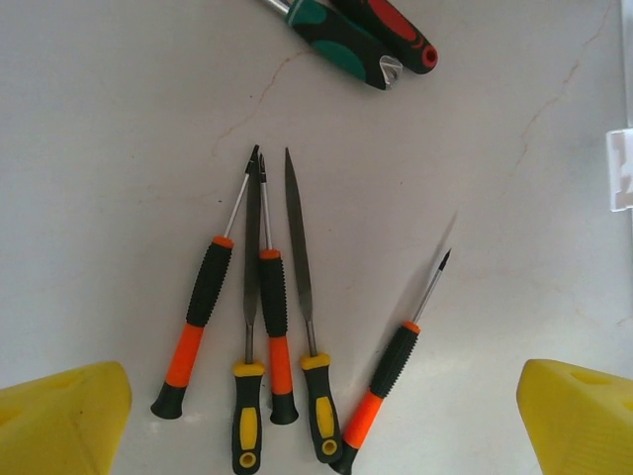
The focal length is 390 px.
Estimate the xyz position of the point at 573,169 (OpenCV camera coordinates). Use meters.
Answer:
(0.169, -0.044, 0.254)

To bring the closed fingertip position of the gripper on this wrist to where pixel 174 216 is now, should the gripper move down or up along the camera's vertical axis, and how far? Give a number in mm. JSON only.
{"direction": "up", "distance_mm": 45}

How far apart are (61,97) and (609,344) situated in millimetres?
373

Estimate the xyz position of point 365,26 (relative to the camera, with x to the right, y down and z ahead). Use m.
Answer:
(0.025, -0.109, 0.200)

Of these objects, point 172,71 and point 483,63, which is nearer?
point 172,71

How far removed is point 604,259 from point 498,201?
98 mm

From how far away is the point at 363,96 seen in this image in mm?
215

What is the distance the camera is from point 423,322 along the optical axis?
23.9 cm

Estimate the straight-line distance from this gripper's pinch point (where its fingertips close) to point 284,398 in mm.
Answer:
129

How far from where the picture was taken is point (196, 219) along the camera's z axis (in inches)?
7.89

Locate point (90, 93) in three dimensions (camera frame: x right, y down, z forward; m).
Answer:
(-0.108, -0.068, 0.183)

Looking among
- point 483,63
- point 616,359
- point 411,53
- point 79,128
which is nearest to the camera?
point 79,128

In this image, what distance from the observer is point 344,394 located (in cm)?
23.1

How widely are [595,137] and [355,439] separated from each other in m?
0.248

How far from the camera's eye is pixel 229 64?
0.646ft

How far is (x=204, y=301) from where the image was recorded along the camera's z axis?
195mm

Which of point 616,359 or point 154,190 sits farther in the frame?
point 616,359

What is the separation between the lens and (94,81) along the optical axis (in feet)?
0.601

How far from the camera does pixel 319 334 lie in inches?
8.79

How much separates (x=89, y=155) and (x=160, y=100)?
0.043 metres

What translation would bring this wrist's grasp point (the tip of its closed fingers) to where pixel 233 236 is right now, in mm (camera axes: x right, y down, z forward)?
(-45, -35, 112)

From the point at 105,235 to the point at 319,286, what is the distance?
0.374 ft

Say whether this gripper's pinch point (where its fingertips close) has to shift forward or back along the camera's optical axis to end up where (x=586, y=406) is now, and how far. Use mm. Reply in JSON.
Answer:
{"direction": "back", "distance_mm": 22}

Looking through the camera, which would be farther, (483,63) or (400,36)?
(483,63)

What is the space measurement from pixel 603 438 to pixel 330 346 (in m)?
0.166

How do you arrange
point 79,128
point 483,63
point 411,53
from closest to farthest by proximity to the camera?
point 79,128 → point 411,53 → point 483,63

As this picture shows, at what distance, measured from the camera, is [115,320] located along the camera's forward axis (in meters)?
0.196
